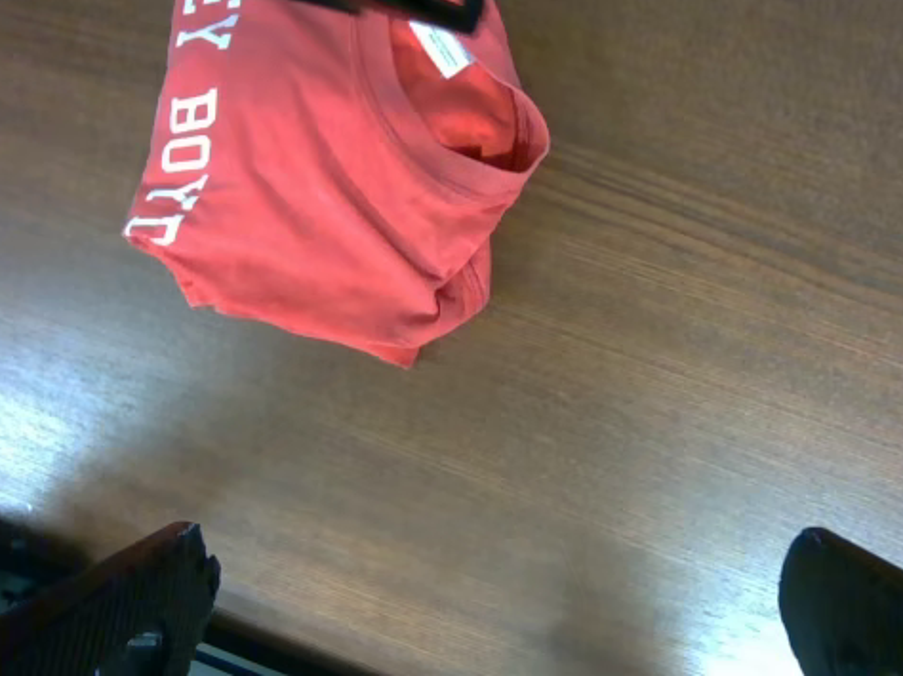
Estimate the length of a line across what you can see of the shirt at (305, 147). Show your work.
Real size ≈ 21.1 cm
Edge pixels: (156, 115), (519, 194)
Size in the image = √((519 - 156)² + (194 - 115)²) = 371 px
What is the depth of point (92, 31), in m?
0.395
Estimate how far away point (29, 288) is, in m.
0.409
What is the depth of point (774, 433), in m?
0.359
